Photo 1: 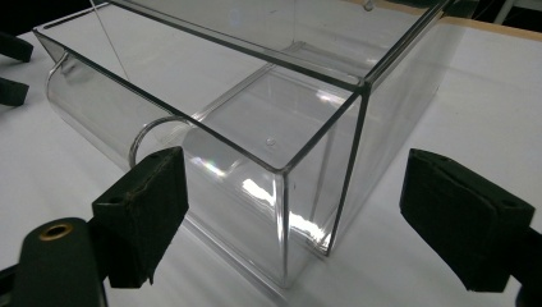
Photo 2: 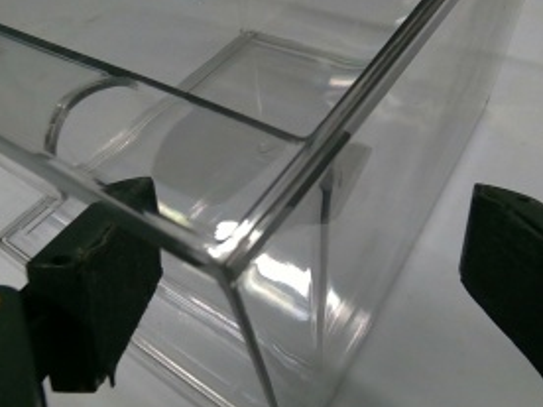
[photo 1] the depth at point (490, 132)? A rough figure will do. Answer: ~211 millimetres.
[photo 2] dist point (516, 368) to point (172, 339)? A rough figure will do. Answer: ~115 millimetres.
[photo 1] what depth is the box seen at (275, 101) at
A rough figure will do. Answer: ~250 millimetres.
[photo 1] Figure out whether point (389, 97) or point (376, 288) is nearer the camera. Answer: Point (389, 97).
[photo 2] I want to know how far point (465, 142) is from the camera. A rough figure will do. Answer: ~187 millimetres.
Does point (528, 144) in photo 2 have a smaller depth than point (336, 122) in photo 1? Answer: No.
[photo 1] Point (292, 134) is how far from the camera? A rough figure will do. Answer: ~222 millimetres.
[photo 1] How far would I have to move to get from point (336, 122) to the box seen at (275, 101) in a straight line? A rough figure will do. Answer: ~175 millimetres.
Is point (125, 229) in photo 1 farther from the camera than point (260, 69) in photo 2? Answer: No.
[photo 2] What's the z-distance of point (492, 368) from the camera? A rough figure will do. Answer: ~138 millimetres.
